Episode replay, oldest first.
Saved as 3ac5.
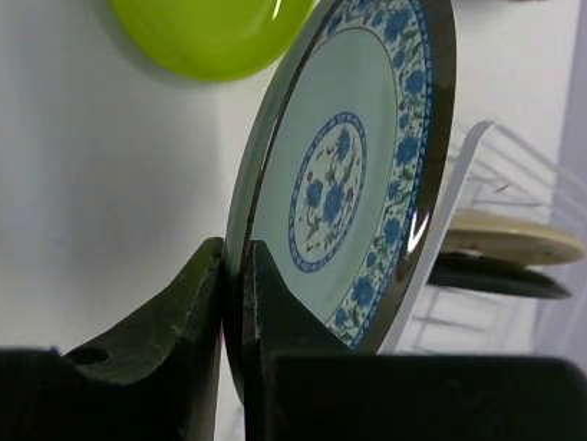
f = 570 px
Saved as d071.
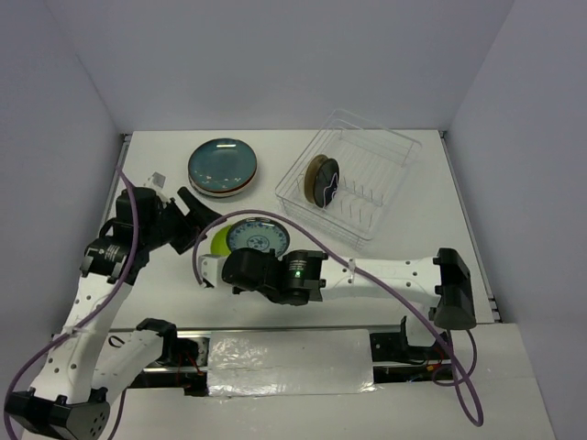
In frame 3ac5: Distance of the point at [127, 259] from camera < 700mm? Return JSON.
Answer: {"answer": true}
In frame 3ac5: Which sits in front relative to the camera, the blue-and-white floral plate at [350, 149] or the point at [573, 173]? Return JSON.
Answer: {"answer": "blue-and-white floral plate at [350, 149]"}
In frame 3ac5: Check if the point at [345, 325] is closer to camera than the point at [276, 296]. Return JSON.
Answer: {"answer": false}
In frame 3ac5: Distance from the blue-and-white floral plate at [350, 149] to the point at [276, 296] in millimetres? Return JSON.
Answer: {"answer_mm": 103}
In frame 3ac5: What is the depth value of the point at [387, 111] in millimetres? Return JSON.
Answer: {"answer_mm": 209}
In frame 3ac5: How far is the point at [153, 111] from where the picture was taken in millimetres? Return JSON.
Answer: {"answer_mm": 325}
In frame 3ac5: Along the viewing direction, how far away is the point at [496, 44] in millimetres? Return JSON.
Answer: {"answer_mm": 532}
